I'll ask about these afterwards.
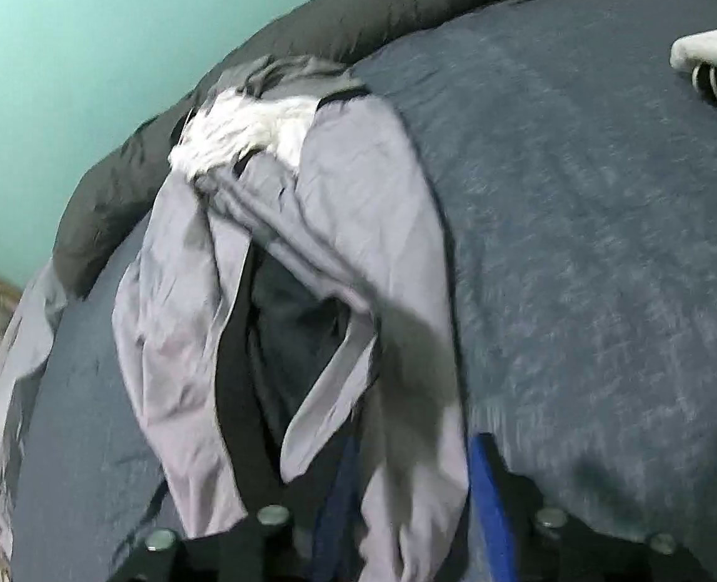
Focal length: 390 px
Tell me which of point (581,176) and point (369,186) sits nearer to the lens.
point (581,176)

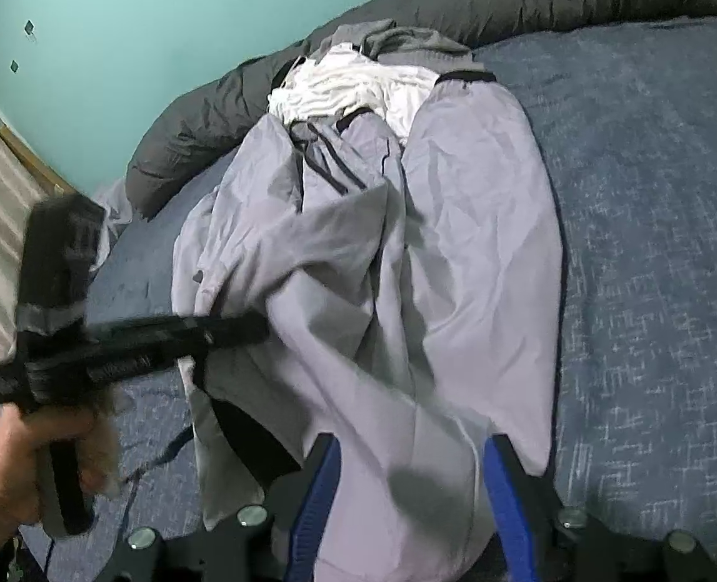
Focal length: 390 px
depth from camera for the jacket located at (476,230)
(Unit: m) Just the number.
0.268

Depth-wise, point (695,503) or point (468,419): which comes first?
point (695,503)

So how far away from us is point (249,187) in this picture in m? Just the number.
0.543

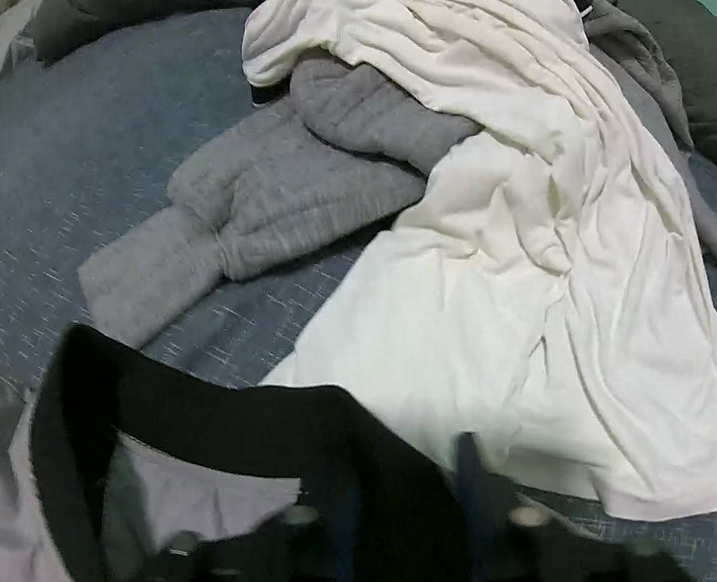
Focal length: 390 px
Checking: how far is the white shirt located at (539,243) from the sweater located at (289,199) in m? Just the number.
0.145

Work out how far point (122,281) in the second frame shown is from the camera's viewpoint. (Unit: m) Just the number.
0.826

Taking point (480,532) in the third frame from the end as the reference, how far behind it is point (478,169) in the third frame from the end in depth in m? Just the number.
0.160

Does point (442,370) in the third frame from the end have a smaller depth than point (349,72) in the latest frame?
Yes

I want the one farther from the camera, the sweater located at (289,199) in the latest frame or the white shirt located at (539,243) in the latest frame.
sweater

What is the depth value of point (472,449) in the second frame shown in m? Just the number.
0.164

